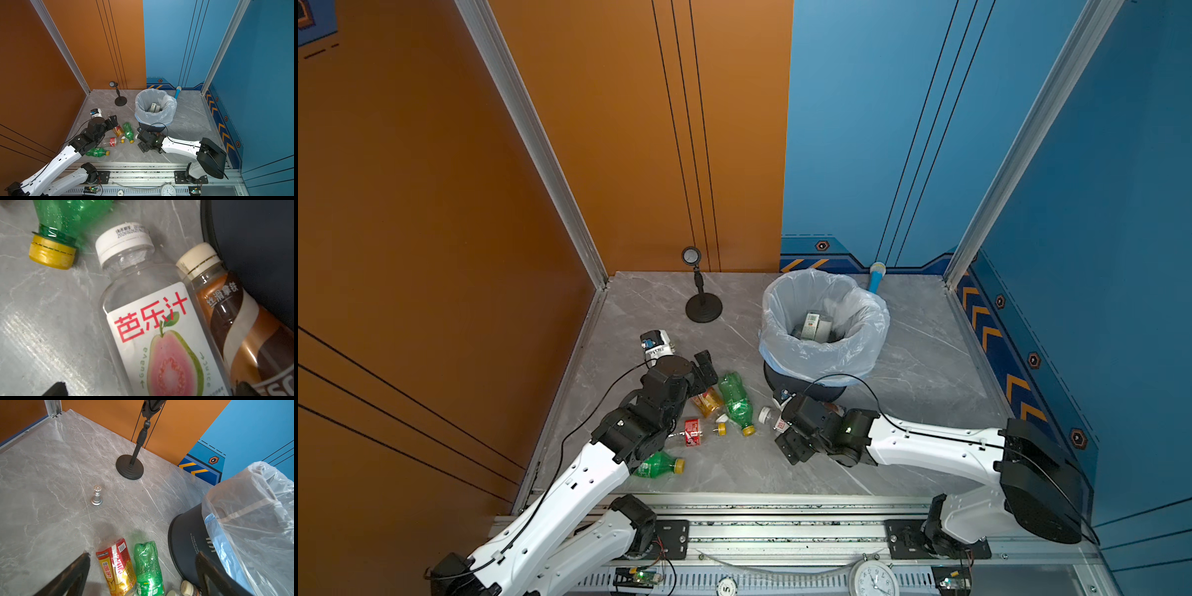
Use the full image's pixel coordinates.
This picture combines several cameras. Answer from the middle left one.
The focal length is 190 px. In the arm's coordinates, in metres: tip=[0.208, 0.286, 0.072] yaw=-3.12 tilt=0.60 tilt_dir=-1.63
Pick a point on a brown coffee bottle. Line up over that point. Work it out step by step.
Brown coffee bottle: at (260, 342)
Where the gripper would land: (147, 382)
Gap right in the picture ≈ 0.067 m
Gap up in the picture ≈ 0.020 m
Picture right, in the arm's axes = (cos(yaw), sin(yaw)) = (cos(-3.12), sin(-3.12)) = (-1.000, -0.022)
Picture up, in the arm's axes = (-sin(yaw), cos(yaw)) = (0.022, -1.000)
Move = gap right × picture right + gap up × picture up = 0.067 × (-1.000, -0.022) + 0.020 × (0.022, -1.000) = (-0.067, -0.021) m
Goal = tip + move = (0.208, 0.286) + (-0.067, -0.021) = (0.141, 0.265) m
Length of the move = √((-0.067)² + (-0.021)²) = 0.070 m
Already lined up (within 0.02 m)? 0.070 ≥ 0.02, so no
